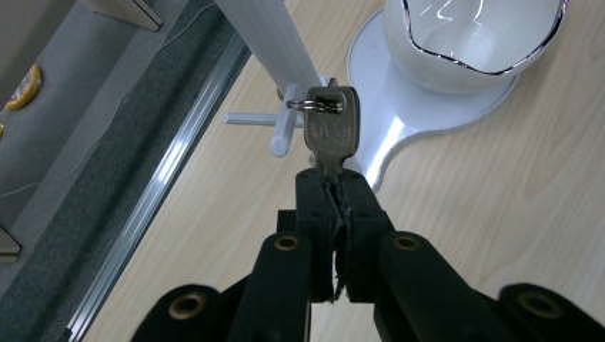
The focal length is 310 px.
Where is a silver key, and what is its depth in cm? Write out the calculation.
Position in the image: (330, 124)
Endpoints: (331, 87), (331, 175)
Apparent size = 175 − 87 = 88 px
True size ≈ 3.1 cm
Distance = focal length × true size / apparent size = 310 × 3.1 / 88 = 10.9 cm
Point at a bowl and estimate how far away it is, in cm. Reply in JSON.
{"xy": [463, 44], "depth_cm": 31.0}
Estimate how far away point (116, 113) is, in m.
1.28
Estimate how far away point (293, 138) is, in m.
0.36
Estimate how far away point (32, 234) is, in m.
1.22
